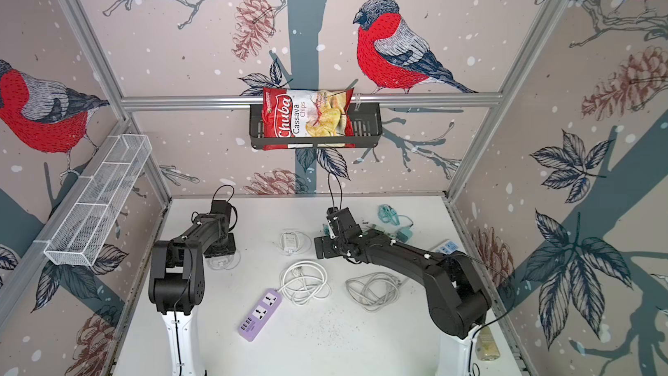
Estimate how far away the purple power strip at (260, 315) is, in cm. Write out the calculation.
Opposite edges: (243, 340), (277, 290)
Real size ~ 17.2 cm
Size in the image = sqrt((277 - 243)**2 + (340 - 290)**2) = 60 px
Focal length ~ 300 px
Depth = focal length * real size / size in the image = 300 * 17.2 / 60 = 86.0 cm
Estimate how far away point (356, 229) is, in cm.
78.2
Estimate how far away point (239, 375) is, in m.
0.809
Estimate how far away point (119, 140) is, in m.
0.916
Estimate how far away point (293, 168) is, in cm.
120.6
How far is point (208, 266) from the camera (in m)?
1.030
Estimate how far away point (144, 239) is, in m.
1.154
